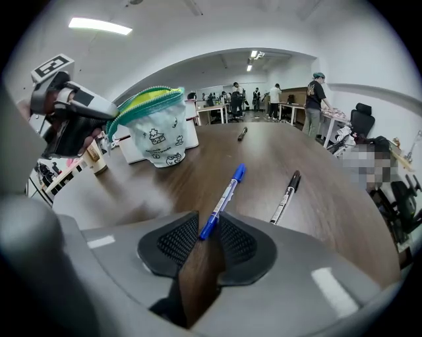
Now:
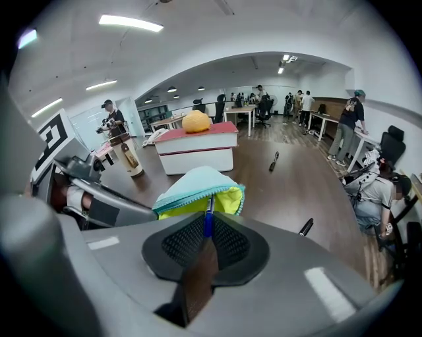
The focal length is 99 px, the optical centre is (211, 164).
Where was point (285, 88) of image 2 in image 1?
[254, 84]
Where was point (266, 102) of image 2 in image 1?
[236, 98]
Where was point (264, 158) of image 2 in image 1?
[232, 133]
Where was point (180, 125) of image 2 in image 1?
hidden
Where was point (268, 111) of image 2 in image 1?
[239, 107]
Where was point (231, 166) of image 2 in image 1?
[196, 142]
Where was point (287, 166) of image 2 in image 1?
[259, 136]
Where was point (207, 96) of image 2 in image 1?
hidden
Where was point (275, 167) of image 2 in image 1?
[244, 137]
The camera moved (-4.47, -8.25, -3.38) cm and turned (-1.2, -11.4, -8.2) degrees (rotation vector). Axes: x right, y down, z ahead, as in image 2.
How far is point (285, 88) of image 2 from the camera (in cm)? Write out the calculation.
Match in image 1: (254, 84)
Lens distortion: too large to triangulate
Depth ≈ 366.1 cm
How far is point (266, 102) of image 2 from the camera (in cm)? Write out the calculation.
Match in image 1: (236, 98)
Lens distortion: too large to triangulate
Depth ≈ 273.0 cm
